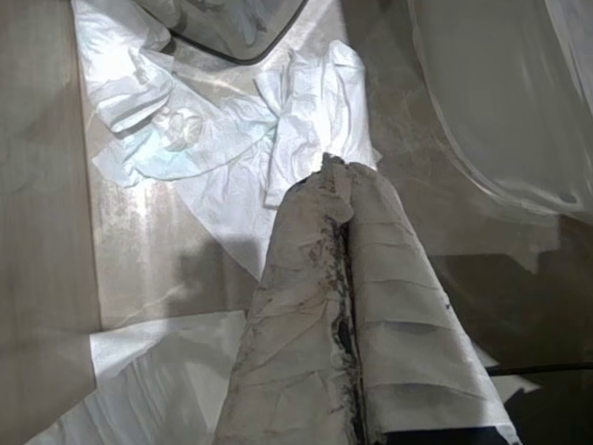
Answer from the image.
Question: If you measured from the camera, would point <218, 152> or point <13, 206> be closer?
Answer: Point <13, 206>.

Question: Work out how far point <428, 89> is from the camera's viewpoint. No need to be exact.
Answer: About 24in.

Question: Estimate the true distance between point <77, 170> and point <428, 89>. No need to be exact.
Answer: ~14in

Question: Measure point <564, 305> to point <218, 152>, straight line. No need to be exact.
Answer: Around 14in.

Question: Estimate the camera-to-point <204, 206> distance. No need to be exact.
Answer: Its depth is about 24in.

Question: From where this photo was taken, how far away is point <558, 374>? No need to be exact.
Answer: 23in, roughly.

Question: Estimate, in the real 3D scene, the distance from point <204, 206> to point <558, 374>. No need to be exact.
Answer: I get 15in.

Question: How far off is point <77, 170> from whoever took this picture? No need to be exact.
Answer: I'd say 23in.

